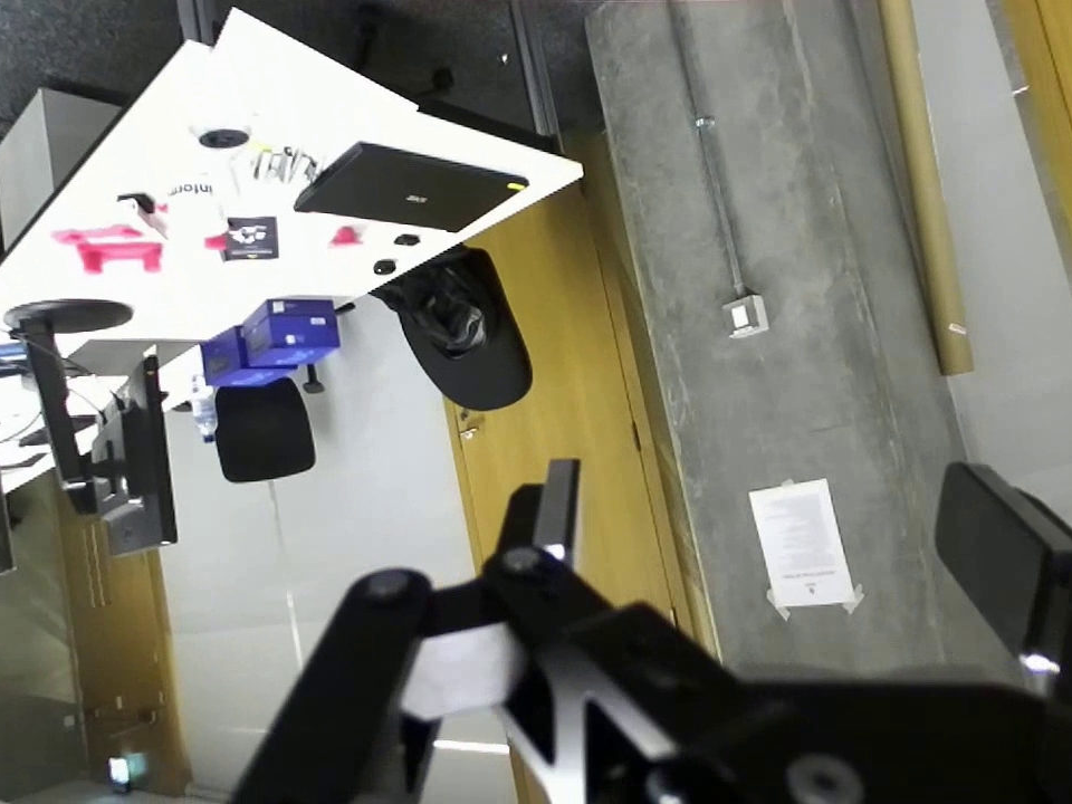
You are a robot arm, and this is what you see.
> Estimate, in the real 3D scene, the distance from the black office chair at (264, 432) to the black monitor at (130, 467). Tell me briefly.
82.9 inches
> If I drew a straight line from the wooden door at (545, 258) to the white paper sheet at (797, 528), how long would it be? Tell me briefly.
It comes to 61.3 inches.
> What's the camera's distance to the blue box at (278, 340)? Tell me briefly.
That's 74.2 inches.
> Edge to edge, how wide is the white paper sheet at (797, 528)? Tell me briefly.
About 7.6 inches across.
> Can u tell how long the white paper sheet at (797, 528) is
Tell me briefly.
It's 11.7 inches long.
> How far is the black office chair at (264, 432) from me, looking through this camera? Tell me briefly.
The black office chair at (264, 432) sits about 140.0 inches away.
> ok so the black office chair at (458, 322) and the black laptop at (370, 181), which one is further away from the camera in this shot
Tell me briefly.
The more distant is the black office chair.
